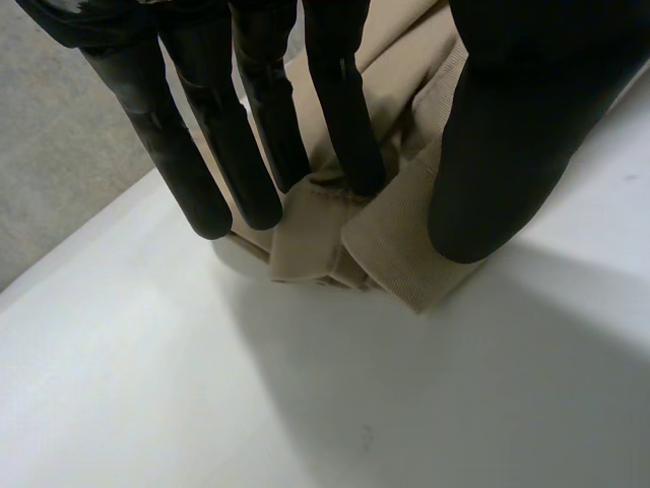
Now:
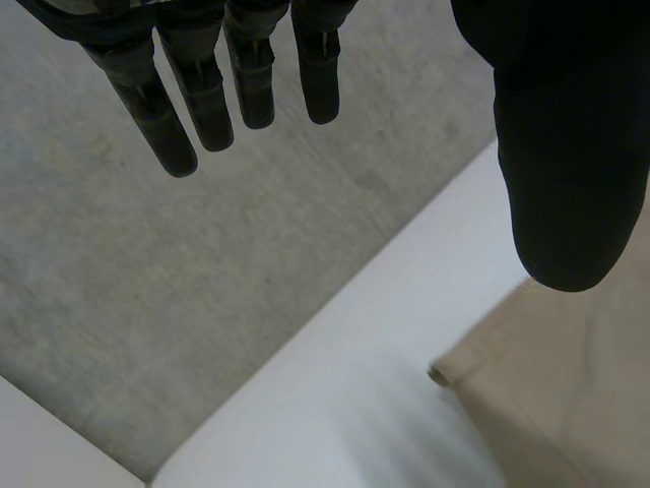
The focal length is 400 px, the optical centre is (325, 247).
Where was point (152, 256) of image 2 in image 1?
out of view
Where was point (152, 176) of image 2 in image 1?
out of view
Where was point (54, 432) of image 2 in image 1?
out of view
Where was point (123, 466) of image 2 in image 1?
out of view
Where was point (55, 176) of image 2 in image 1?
out of view
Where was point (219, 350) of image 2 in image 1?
[80, 157]
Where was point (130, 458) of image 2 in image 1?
out of view
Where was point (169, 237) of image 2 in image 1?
out of view
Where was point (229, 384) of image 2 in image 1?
[93, 200]
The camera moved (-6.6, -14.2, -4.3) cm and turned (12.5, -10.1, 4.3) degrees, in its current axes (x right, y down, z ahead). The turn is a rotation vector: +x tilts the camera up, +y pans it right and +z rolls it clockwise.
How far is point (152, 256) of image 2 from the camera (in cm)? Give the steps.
Same point in image 1: out of view, so can't triangulate
Estimated depth ~ 60.2 cm
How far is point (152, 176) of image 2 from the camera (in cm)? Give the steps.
Same point in image 1: out of view, so can't triangulate
Estimated depth ~ 58.9 cm
